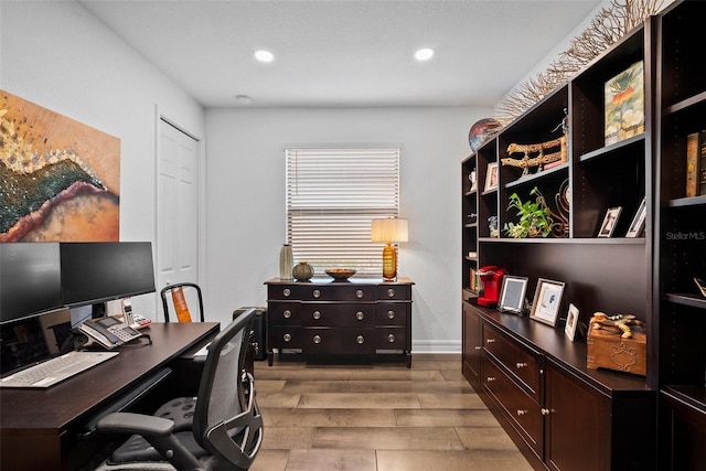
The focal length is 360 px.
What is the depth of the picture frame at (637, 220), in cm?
154.0
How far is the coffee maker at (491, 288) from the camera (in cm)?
288.1
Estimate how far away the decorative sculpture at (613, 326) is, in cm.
151.8
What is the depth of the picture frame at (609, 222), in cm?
171.2
